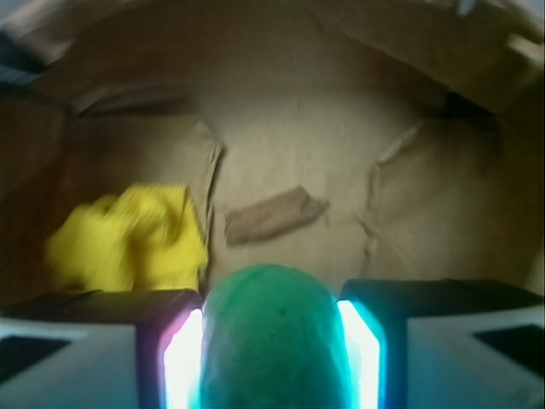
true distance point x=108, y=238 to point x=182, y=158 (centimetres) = 7
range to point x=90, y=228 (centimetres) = 14
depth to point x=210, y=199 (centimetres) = 19
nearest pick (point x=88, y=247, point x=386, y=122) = point x=88, y=247
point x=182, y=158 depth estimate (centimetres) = 19
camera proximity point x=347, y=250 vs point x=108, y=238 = point x=108, y=238
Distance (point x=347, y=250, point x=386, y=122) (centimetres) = 9
